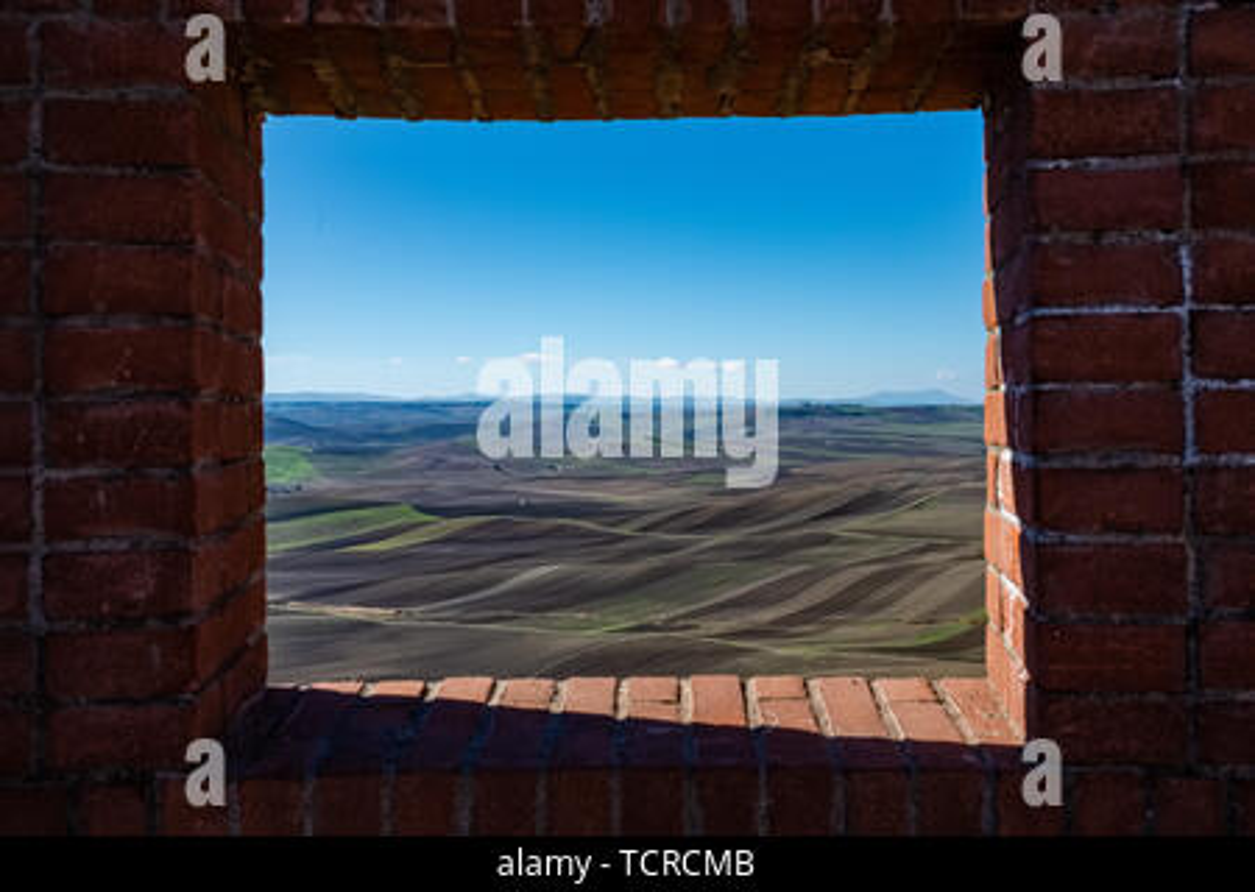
Longest side of the brick windowsill at (623, 759) — how long? [m] Tell me briefly. Answer: 1.22 m.
Distance of the brick windowsill at (623, 759) from the lens? [m] Tell me briefly. Answer: Close to 1.49 m.
